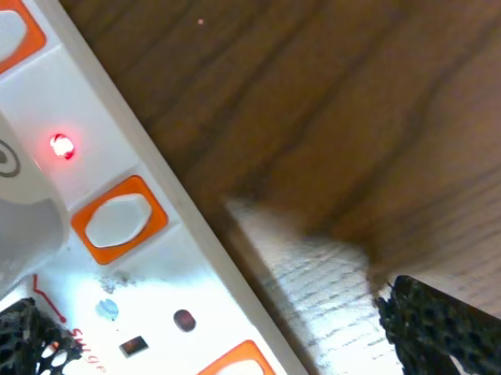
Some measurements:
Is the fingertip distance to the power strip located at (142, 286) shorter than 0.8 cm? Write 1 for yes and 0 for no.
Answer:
0
